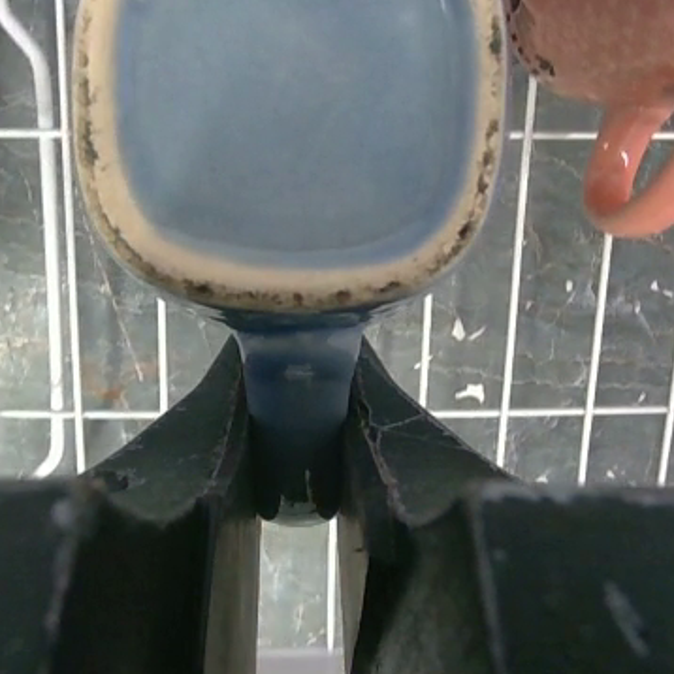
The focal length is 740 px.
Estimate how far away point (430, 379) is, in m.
0.27
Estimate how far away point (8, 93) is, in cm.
24.4
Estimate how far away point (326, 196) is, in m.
0.07
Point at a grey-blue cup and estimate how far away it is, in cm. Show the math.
Location: (290, 48)
Opposite edges: (83, 194), (490, 194)
Size in the image = 490 - 83 = 407 px
True size ≈ 4.0 cm
Distance from the camera = focal length · true size / size in the image = 740 · 4.0 / 407 = 7.3 cm
